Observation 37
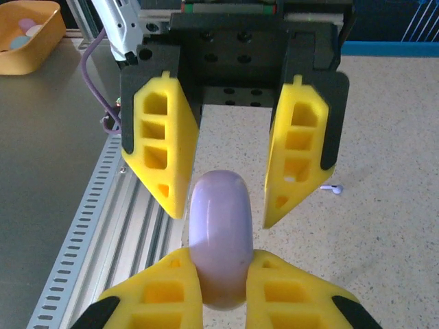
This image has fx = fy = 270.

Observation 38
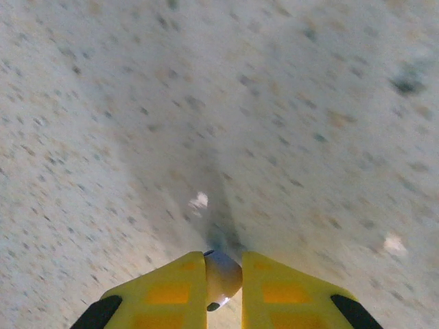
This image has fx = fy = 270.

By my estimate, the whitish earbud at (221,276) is 8cm from the camera.
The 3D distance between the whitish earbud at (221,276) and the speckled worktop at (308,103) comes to 6cm.
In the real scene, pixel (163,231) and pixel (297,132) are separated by 6cm, point to point.
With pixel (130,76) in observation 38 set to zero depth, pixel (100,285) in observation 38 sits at 4cm.
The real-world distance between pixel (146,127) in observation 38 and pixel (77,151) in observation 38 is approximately 3cm.
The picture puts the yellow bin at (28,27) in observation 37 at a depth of 70cm.
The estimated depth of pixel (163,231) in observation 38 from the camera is 10cm.
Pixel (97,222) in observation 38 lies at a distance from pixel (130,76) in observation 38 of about 6cm.
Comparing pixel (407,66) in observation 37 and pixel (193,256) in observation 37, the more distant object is pixel (407,66) in observation 37.
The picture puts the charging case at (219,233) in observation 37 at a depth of 8cm.
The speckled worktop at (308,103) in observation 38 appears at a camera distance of 7cm.
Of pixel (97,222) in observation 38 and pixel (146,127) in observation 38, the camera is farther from pixel (97,222) in observation 38.
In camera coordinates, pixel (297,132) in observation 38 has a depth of 8cm.
